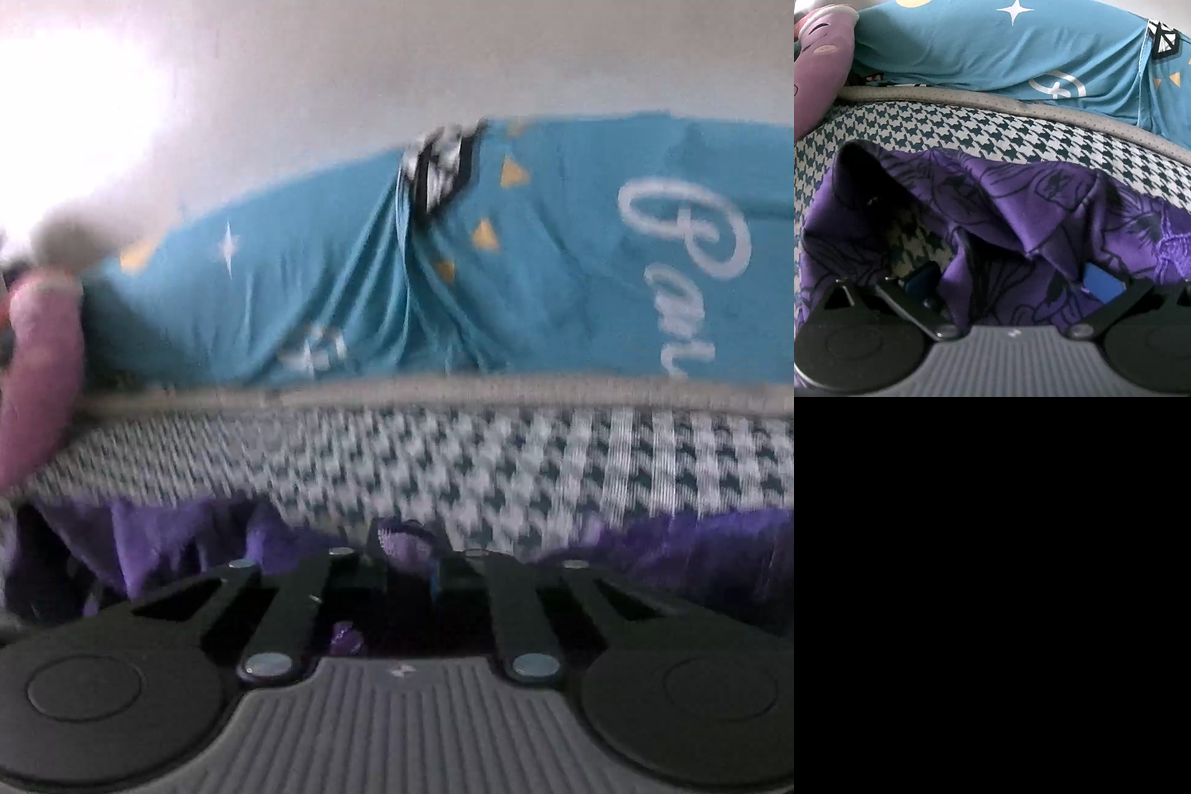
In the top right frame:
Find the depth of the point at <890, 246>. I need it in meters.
Approximately 0.17 m.

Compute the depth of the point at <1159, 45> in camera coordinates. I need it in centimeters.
Approximately 18 cm.

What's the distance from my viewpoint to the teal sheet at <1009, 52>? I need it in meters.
Approximately 0.26 m.

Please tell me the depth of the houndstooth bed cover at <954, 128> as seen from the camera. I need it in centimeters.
Approximately 25 cm.

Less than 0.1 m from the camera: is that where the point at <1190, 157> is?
No.

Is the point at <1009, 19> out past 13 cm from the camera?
Yes.

